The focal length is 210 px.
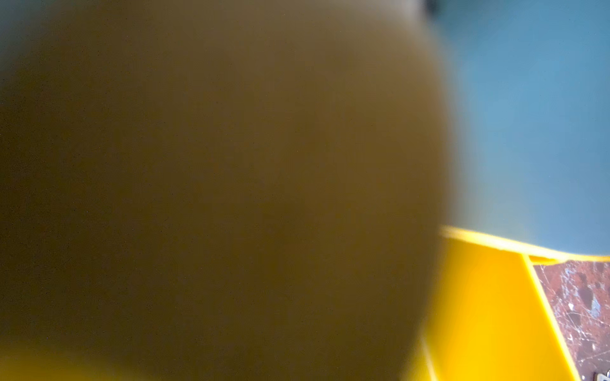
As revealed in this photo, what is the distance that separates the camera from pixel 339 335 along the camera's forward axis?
0.065 meters
